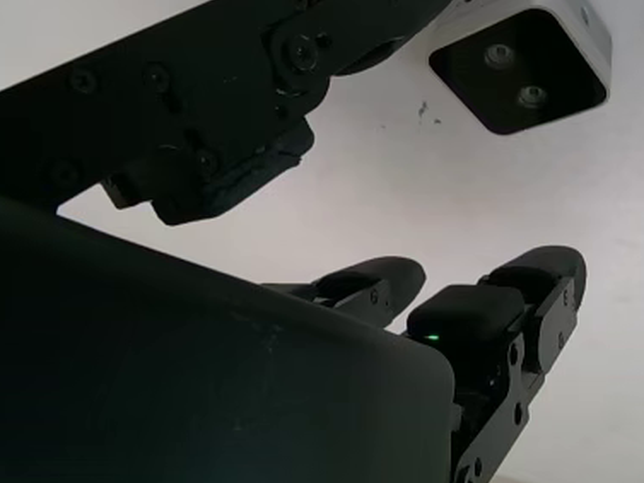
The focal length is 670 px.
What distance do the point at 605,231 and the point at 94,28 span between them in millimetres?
209

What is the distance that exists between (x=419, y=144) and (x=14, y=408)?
21.0 cm

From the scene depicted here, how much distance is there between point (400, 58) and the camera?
0.217 metres

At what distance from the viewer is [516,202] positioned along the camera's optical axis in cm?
26.1

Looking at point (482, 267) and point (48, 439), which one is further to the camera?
point (482, 267)

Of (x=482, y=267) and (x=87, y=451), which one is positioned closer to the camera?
(x=87, y=451)

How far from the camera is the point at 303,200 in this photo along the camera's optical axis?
30.8 centimetres

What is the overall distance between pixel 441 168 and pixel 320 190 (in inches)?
2.42

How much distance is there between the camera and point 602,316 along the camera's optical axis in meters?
0.316

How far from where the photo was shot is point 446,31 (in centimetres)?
17.8

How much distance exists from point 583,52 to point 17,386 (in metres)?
0.154

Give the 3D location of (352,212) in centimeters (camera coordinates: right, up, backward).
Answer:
(1.4, 1.3, -30.5)

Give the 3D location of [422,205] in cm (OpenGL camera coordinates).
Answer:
(4.3, 1.5, -28.3)

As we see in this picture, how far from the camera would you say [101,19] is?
243 millimetres

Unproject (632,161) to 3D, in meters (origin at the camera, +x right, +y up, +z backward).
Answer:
(0.107, 0.027, -0.220)

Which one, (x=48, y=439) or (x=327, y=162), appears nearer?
(x=48, y=439)

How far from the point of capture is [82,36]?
0.832ft

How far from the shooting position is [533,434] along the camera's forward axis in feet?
1.610

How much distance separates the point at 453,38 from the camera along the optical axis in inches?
6.89

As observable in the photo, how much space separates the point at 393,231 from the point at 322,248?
46 millimetres

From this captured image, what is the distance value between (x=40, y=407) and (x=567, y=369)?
0.367m
